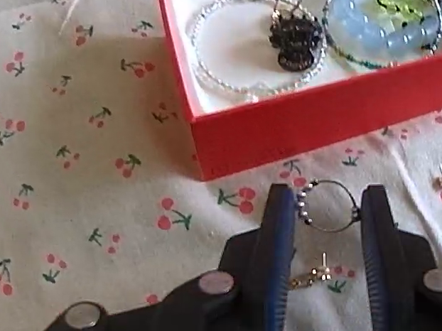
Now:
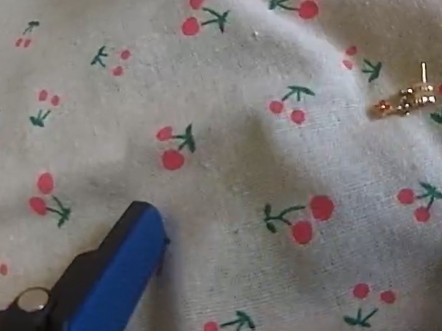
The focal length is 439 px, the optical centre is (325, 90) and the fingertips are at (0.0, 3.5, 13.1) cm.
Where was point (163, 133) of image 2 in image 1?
[150, 299]
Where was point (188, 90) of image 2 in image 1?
[165, 269]
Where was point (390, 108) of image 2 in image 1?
[299, 284]
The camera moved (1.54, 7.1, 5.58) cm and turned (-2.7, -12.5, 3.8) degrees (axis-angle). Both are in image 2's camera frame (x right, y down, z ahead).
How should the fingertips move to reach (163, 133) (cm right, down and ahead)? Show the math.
Same point in image 1: (150, 299)
Lens distortion: too large to triangulate
Depth ~ 11.7 cm
Right of the camera ~ -4.6 cm
Down from the camera ~ 1.2 cm
From the fingertips = (right, down, depth) - fingertips = (-4.6, 1.2, 11.7) - (0.0, 3.5, 13.1) = (-4.6, -2.3, -1.4) cm
Is that point where the fingertips would close? no
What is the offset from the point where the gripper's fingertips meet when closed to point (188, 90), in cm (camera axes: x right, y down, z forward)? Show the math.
Same point in image 1: (165, 269)
Lens distortion: too large to triangulate
Depth ~ 12.3 cm
Right of the camera ~ -4.0 cm
Down from the camera ~ 0.0 cm
From the fingertips = (right, down, depth) - fingertips = (-4.0, 0.0, 12.3) - (0.0, 3.5, 13.1) = (-4.0, -3.5, -0.8) cm
Is that point where the fingertips would close? no
